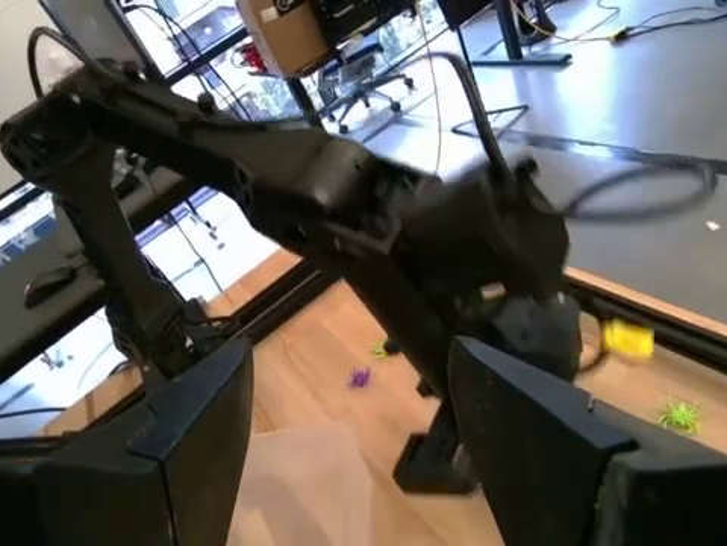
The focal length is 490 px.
> When the green spider at [677, 414] is dragged toward the photo's centre, which side of it trails, right or left?
1) right
2) left
1
> For a grab at the centre of this view, which way would the grab be too far relative to the green spider at [677, 414], left or right?
1) left
2) right
1
> In 'the purple spider at [358, 381] is ___ the camera than the green spider at [677, 414]', which phrase, closer to or farther from, would make the sentence wrong?
1) farther from
2) closer to
2
